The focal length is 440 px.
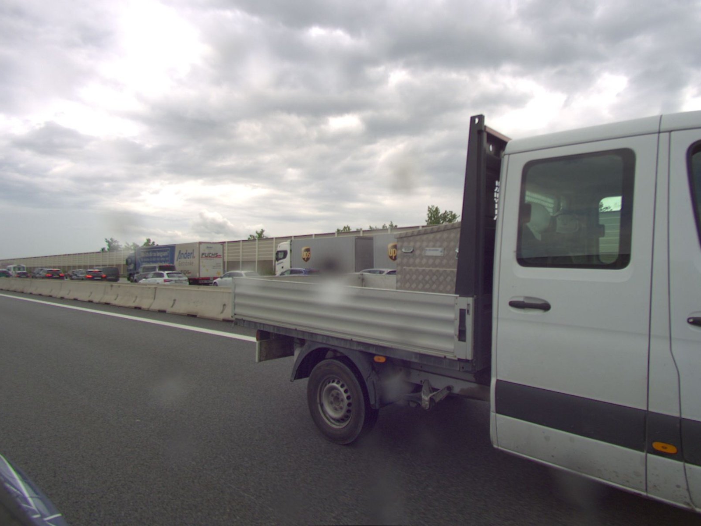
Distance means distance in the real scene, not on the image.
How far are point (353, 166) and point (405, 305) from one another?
1142mm

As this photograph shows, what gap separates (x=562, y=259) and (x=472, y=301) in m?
0.60

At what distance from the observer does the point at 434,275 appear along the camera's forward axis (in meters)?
2.87

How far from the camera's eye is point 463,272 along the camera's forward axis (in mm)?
2839

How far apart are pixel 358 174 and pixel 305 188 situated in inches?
23.9

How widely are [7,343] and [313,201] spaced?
8590mm

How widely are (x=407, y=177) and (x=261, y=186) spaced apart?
6.55 feet

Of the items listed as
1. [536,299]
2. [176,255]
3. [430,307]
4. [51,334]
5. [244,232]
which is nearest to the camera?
[536,299]

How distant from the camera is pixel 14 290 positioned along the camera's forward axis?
95.5ft

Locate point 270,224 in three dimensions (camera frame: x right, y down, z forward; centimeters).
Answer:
(-78, -37, 435)

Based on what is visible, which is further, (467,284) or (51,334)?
(51,334)

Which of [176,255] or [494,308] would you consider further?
[176,255]

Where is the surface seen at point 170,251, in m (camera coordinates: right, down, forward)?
(-17.83, -1.10, 43.90)

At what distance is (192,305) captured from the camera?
531 inches

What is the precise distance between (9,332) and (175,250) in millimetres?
33376

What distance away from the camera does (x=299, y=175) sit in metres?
4.21

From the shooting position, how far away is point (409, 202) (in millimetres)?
3314

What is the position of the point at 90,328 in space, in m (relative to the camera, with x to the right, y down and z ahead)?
(-6.62, 1.62, 11.37)

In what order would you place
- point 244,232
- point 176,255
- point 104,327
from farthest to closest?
point 176,255
point 104,327
point 244,232

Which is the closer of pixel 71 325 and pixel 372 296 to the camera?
pixel 372 296

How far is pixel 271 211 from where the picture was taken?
4653 mm

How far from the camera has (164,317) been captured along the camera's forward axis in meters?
13.8

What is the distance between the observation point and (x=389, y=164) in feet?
11.1
